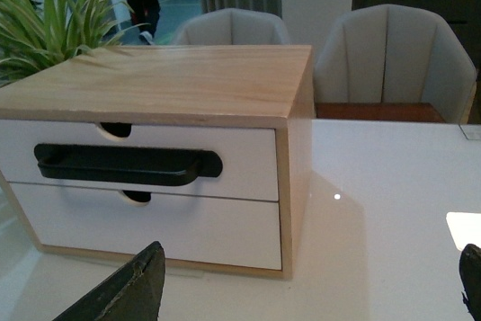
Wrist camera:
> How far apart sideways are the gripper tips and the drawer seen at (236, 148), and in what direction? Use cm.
5.1 centimetres left
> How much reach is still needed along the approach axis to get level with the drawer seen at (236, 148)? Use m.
0.230 metres
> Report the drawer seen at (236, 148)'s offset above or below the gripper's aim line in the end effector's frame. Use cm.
7.8 centimetres down
